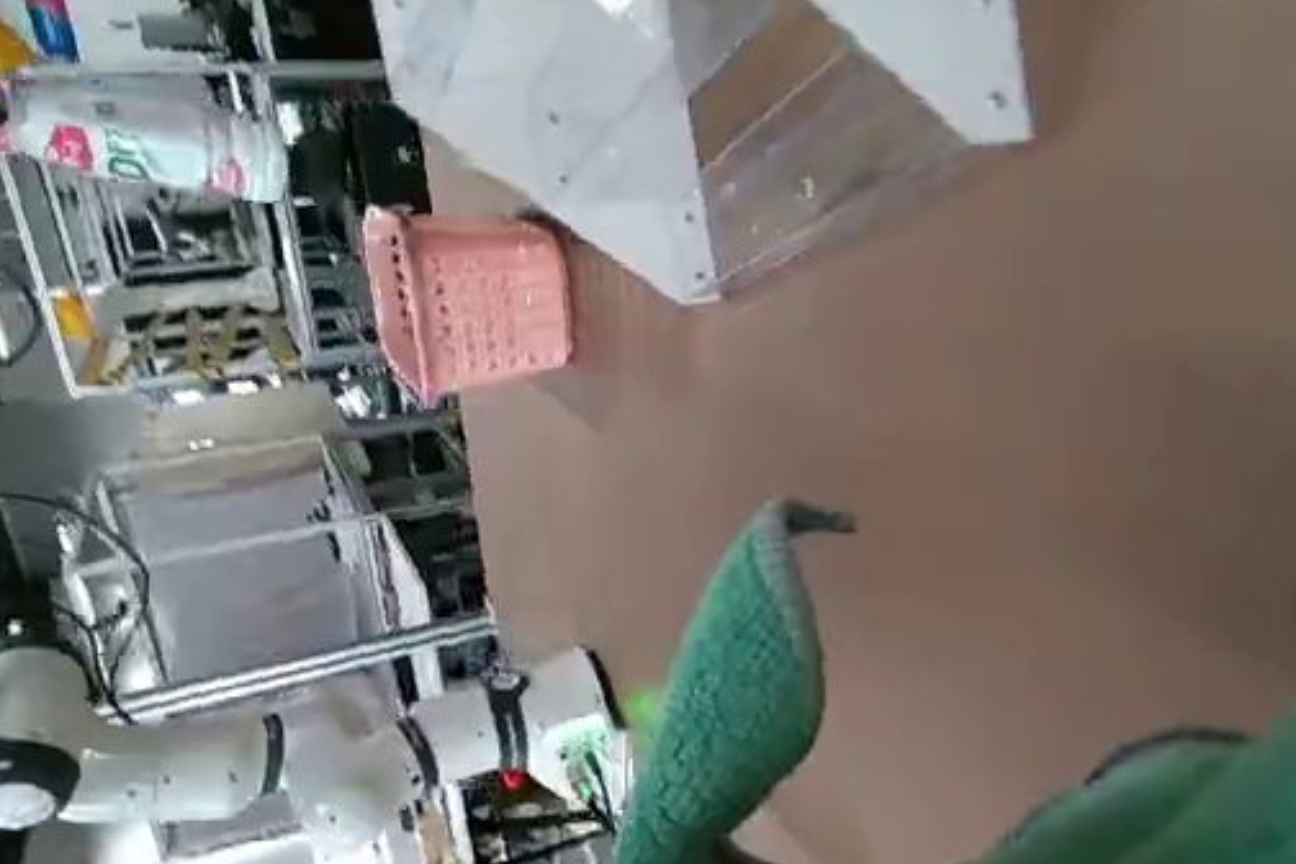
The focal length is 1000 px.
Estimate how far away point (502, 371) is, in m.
1.075
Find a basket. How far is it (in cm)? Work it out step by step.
Pixel: (469, 291)
Edge pixels: (458, 220), (486, 385)
Size in the image = sqrt((486 - 458)**2 + (385 - 220)**2) = 167 px
True size ~ 16.8 cm
Distance = focal length * true size / size in the image = 1000 * 16.8 / 167 = 100.6 cm
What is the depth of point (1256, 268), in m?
0.373
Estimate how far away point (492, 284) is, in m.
1.025
